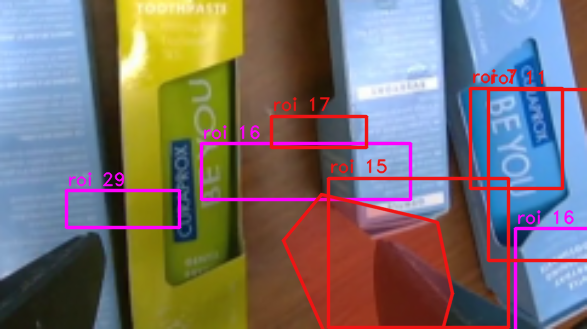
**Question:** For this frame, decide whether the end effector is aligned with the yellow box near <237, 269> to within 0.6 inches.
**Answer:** No.

